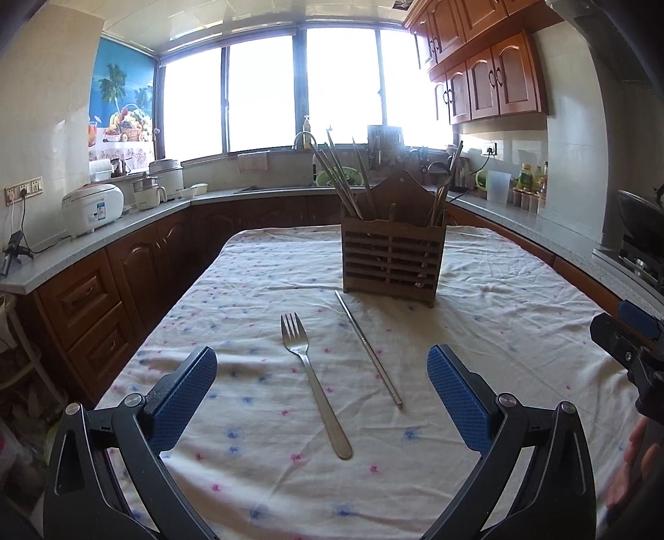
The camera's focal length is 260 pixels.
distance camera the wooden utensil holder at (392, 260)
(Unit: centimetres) 34.6 cm.
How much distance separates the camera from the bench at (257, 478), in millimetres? 137 mm.
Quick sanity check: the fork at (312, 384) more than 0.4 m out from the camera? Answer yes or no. No.
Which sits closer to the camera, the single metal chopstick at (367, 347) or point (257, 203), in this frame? The single metal chopstick at (367, 347).
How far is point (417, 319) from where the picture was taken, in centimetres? 31.8 cm.
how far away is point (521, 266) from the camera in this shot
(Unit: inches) 17.6 in.
